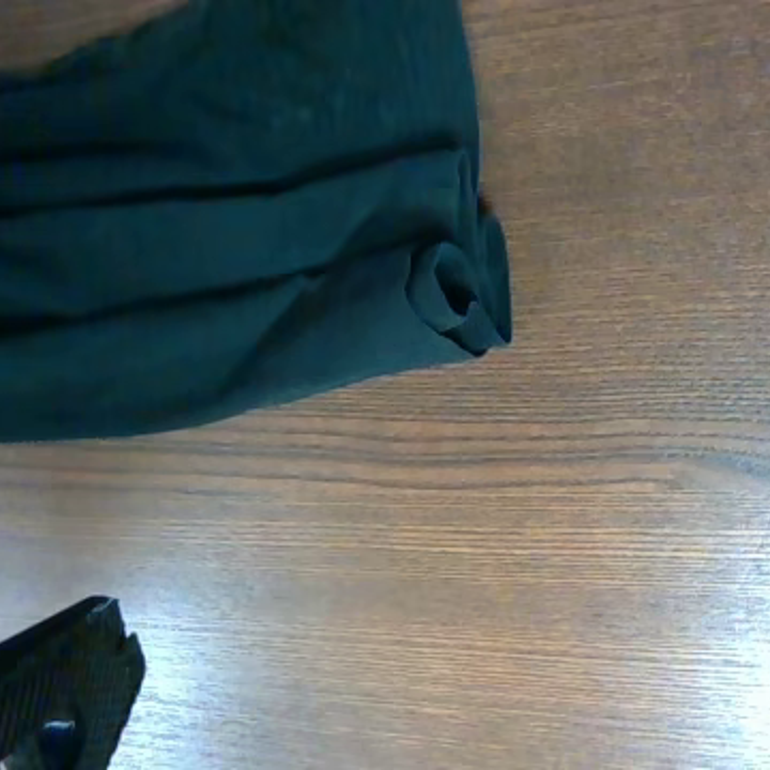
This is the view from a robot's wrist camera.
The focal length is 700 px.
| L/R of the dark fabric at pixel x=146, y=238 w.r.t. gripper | left |
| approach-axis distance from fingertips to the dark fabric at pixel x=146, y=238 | 21.7 cm |
